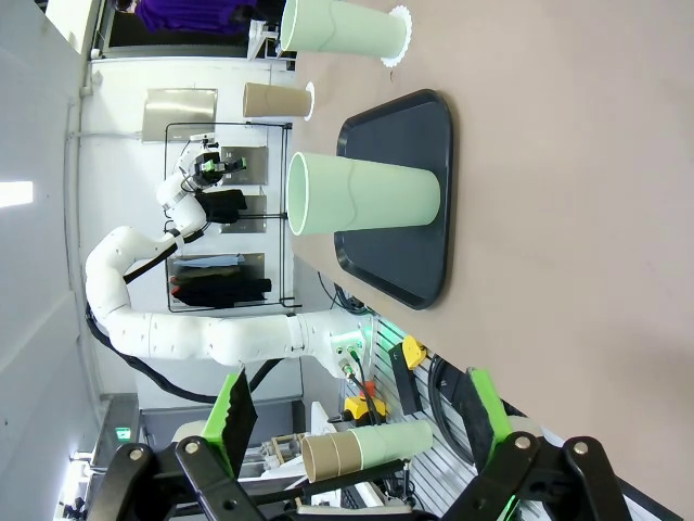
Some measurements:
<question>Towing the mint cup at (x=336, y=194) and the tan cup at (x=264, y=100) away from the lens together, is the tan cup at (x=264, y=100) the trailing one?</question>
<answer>no</answer>
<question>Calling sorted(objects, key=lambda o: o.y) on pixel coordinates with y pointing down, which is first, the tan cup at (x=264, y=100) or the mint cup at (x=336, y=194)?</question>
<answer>the tan cup</answer>
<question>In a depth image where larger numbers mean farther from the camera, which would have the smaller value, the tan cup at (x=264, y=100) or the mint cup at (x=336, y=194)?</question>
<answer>the mint cup</answer>
